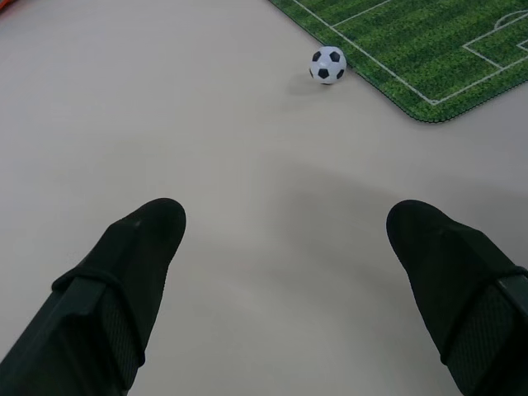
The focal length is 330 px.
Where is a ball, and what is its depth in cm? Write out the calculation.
Position in the image: (328, 65)
Endpoints: (328, 46), (328, 84)
Size in the image = 84 - 46 = 38 px
Actual size: about 2.6 cm
Depth = focal length * actual size / size in the image = 330 * 2.6 / 38 = 22.6 cm
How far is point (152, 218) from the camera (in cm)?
8.4
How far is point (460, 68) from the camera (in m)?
0.200
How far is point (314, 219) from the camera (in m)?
0.156
